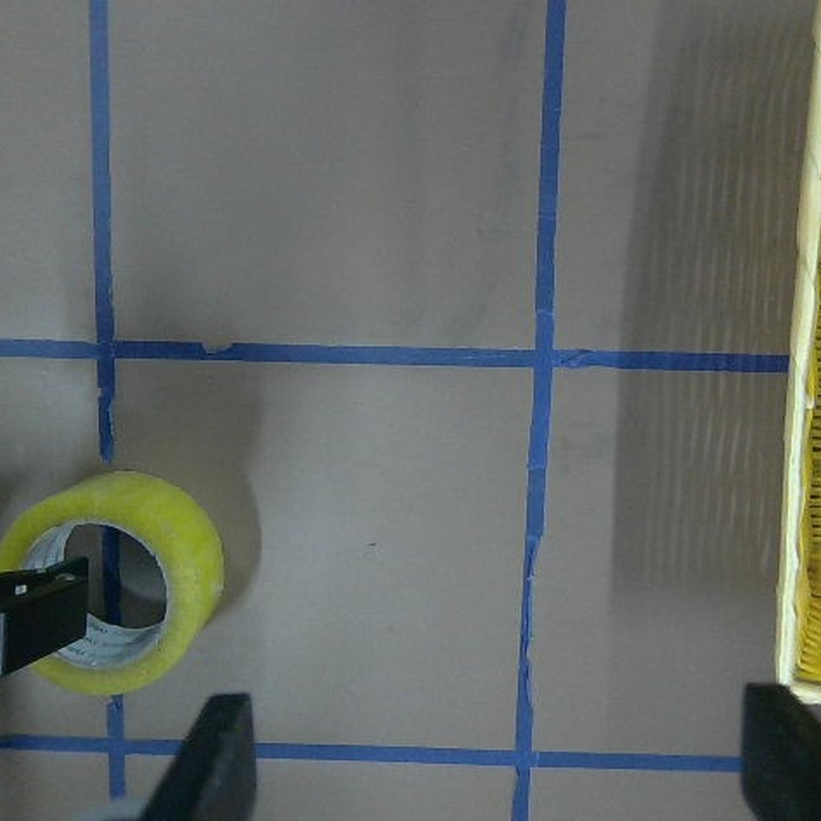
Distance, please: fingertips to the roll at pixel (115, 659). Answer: 33.2 cm
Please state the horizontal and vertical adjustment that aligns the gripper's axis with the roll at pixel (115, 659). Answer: left by 18.4 cm, down by 9.9 cm
